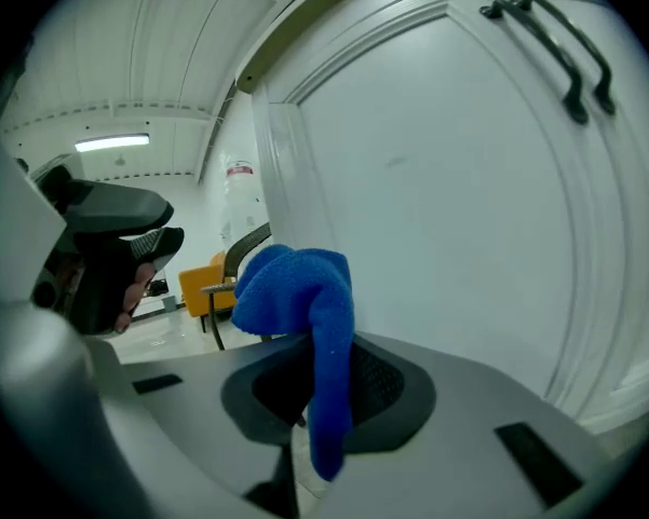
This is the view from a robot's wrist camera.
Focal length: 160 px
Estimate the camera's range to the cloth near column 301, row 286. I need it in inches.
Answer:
3.5 in
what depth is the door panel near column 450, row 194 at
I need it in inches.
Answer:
3.4 in
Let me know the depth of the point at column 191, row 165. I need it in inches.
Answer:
109.0 in
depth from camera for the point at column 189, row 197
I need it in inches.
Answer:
117.2 in
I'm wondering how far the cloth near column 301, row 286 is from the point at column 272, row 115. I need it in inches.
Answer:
9.6 in
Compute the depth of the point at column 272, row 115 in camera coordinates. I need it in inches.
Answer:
7.0 in
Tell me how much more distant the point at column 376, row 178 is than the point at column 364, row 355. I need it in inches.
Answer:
1.5 in
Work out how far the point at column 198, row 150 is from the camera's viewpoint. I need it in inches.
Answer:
95.6 in
